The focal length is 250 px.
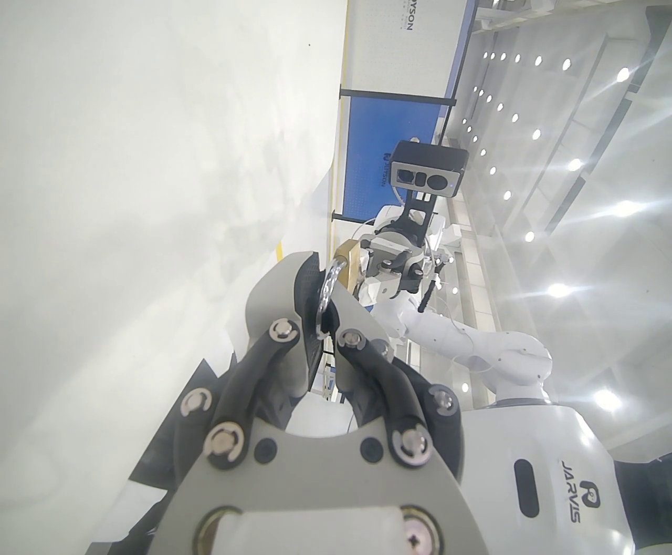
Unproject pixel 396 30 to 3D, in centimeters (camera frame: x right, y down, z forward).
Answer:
(60.9, -215.5, 207.4)

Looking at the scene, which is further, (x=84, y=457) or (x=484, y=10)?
(x=484, y=10)

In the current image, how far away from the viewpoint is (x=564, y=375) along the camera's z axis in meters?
3.952

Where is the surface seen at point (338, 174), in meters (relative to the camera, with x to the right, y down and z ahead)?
(0.150, -1.299, 3.179)

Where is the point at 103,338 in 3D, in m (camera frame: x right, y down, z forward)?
(-0.122, 0.033, 0.131)

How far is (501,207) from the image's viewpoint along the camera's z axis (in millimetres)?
5221

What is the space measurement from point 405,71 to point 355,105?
56.4cm

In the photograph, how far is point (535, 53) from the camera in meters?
4.068

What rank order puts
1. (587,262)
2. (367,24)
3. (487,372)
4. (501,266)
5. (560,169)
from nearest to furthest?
(487,372), (367,24), (587,262), (560,169), (501,266)

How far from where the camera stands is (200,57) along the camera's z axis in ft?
0.489

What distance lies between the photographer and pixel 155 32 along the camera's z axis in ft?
0.382

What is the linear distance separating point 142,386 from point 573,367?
569.7cm

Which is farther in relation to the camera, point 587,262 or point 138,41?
point 587,262

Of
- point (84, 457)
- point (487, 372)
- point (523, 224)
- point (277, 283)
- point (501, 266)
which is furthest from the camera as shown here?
point (501, 266)

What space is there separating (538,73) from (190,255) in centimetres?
657.4

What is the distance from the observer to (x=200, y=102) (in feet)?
0.524

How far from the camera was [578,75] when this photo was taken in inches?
133.94

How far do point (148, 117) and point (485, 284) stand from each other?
21.003ft

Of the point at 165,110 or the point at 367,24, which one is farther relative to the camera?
the point at 367,24

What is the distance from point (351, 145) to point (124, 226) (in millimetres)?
3161

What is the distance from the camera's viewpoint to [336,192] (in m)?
3.360

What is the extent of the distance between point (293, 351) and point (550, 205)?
5.809 metres

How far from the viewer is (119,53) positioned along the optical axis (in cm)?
10.3
